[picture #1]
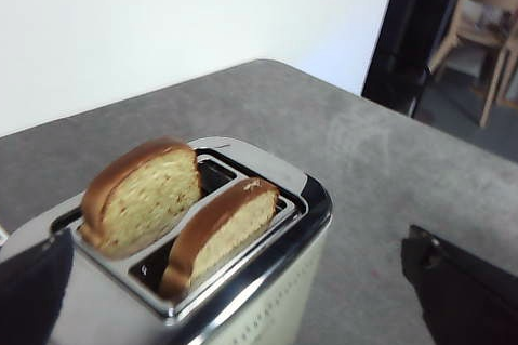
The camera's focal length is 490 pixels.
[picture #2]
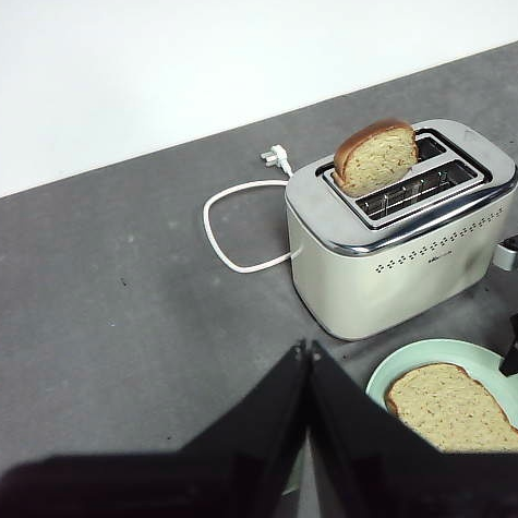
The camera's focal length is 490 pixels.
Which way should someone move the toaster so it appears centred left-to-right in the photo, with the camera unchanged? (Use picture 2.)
left
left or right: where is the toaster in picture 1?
left
